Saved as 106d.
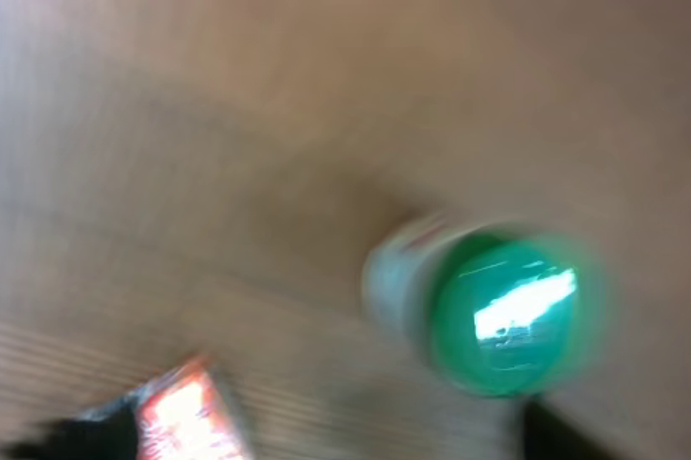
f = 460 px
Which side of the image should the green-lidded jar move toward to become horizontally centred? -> left
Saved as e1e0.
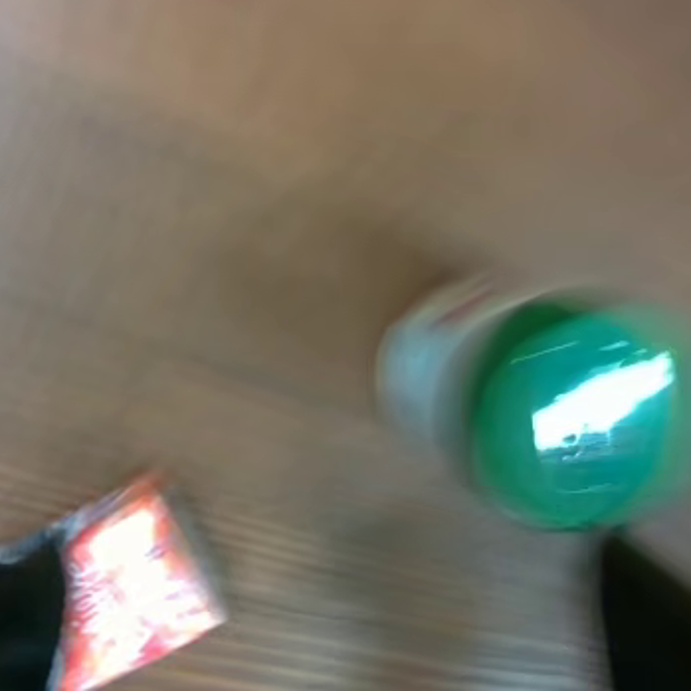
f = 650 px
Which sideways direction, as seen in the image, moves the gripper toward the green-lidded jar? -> right
